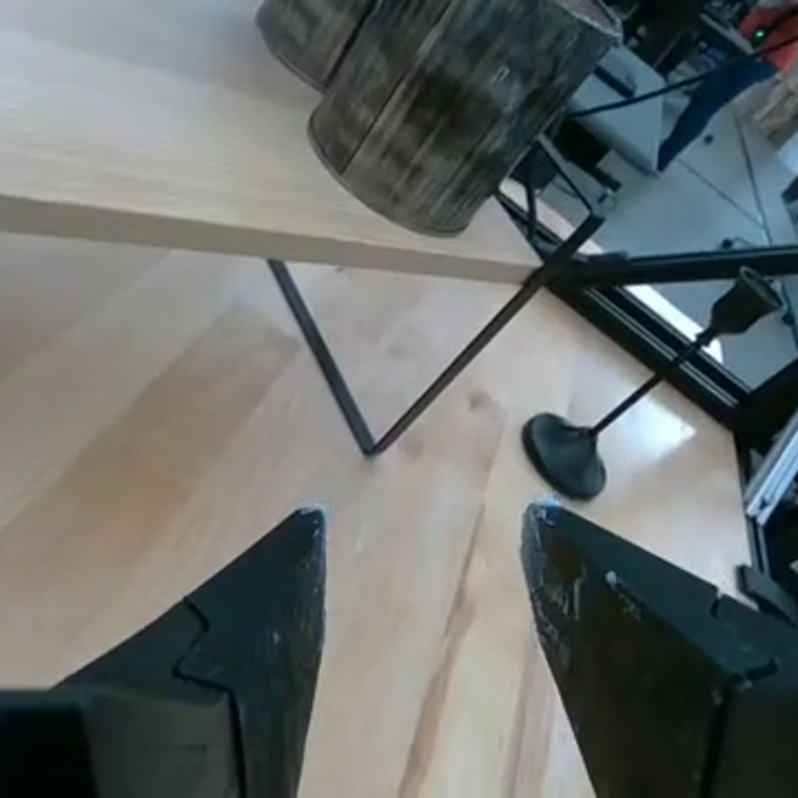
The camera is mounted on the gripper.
* **the grey-topped jar at column 464, row 69 depth:** 22.5 centimeters.
* **the grey-topped jar at column 464, row 69 L/R:** Right.
